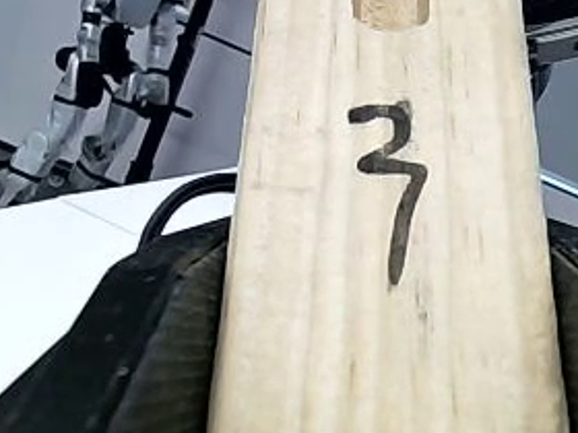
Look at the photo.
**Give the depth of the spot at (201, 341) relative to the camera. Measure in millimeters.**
77 millimeters

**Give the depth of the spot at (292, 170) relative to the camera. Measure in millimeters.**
83 millimeters

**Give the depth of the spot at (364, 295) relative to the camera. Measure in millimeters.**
75 millimeters

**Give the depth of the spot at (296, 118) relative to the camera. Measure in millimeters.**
86 millimeters

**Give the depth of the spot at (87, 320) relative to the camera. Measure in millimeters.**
70 millimeters

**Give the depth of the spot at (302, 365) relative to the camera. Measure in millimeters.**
73 millimeters

